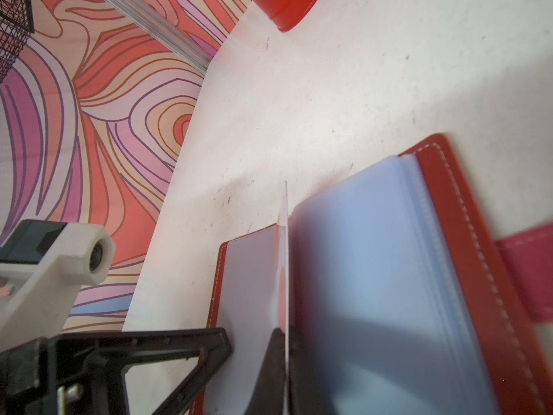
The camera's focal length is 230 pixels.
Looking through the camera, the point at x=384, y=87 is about 122 mm away.
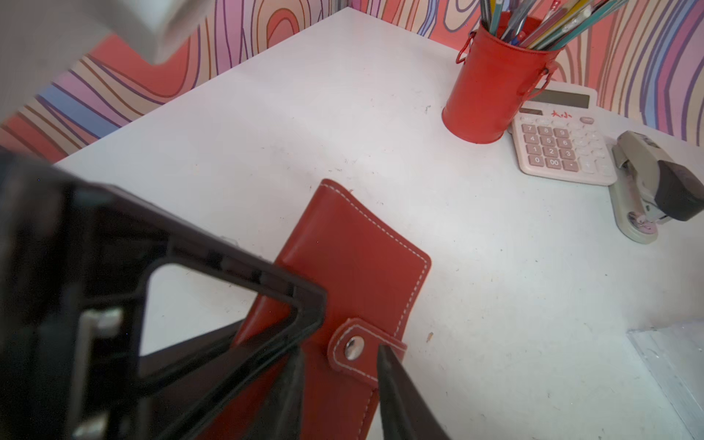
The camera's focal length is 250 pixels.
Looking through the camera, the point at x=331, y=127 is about 353 mm away.
